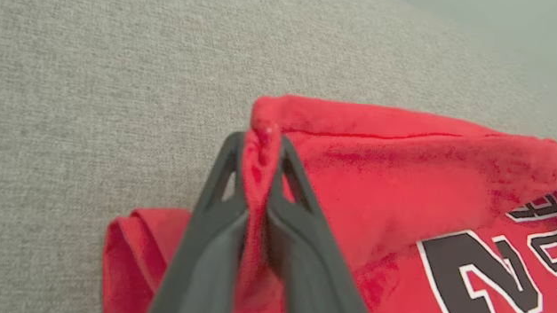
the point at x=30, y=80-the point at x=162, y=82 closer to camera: The point at x=30, y=80
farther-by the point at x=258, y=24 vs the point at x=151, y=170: 0.09 metres
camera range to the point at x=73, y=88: 0.15 metres
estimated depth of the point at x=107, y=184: 0.14 metres
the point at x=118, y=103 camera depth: 0.16 metres
